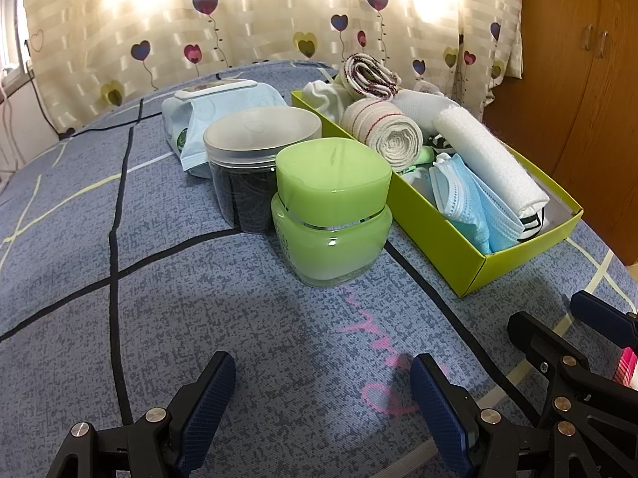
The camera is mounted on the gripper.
Quick check: width of the green jar located at x=331, y=214, in inches?
2

the white towel located at x=474, y=142 vs the lime-green box located at x=463, y=266, which is further away
white towel

Taking depth into account, what's the distance between the lime-green box located at x=463, y=266 and the white towel located at x=474, y=142, in inches?
4

